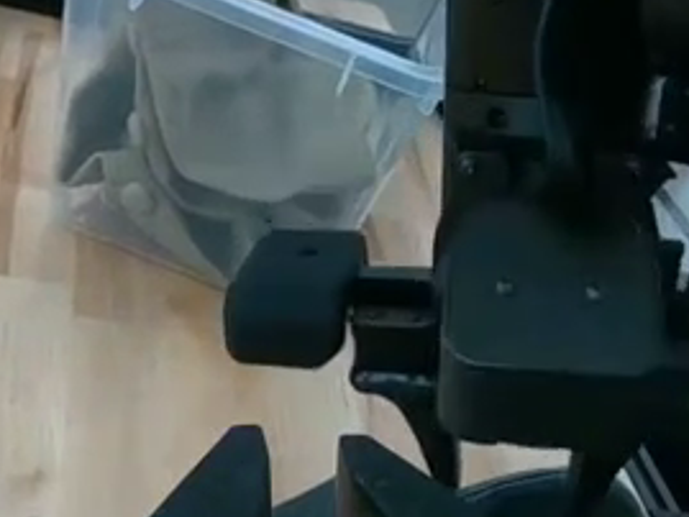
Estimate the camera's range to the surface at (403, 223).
~21 inches

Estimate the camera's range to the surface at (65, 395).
~13 inches

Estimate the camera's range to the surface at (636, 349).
~8 inches

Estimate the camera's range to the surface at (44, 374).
~13 inches

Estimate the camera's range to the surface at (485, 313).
~8 inches

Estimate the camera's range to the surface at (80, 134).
~15 inches

